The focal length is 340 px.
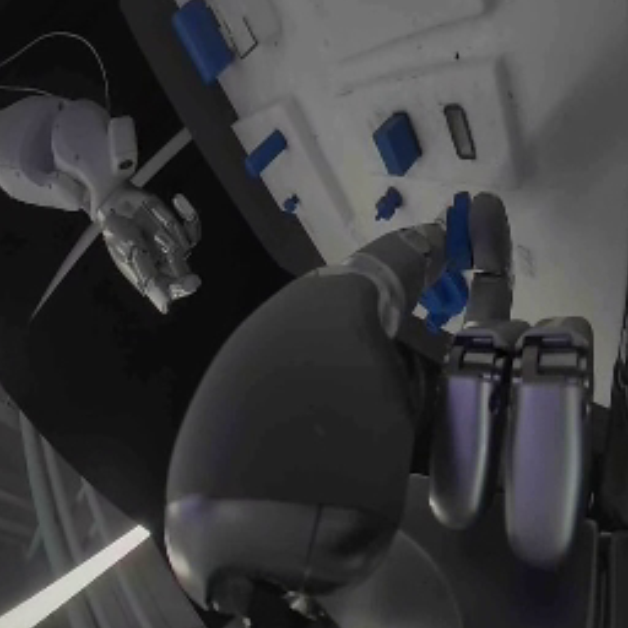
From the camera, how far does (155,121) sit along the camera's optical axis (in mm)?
1545

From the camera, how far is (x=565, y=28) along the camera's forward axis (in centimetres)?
7.3

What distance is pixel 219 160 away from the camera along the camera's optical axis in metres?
0.661

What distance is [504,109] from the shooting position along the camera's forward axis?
108 mm

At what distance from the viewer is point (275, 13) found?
199 mm

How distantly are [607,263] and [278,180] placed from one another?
0.330m

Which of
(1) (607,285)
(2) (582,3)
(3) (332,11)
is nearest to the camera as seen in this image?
(2) (582,3)

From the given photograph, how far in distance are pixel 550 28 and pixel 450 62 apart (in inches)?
1.90

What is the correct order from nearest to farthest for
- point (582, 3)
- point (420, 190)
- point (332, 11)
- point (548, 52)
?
point (582, 3) < point (548, 52) < point (332, 11) < point (420, 190)

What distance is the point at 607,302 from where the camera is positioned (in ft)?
0.420

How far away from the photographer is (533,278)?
167 mm

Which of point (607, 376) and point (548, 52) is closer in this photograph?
point (548, 52)

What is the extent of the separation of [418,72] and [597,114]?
83mm

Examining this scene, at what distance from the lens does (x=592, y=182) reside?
0.099 metres

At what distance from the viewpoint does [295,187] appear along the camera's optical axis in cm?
34.9

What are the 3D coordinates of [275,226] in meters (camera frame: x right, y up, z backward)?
(-0.075, 0.130, -0.641)

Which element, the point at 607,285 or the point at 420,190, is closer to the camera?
the point at 607,285

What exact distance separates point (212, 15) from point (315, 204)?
0.585 feet

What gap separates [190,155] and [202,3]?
1.550 metres

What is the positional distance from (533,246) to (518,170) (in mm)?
47

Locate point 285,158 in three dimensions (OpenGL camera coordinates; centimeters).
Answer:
(-3.2, 11.9, -31.7)

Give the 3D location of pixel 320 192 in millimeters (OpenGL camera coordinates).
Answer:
(3, 89, -307)

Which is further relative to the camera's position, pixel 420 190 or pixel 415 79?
pixel 420 190
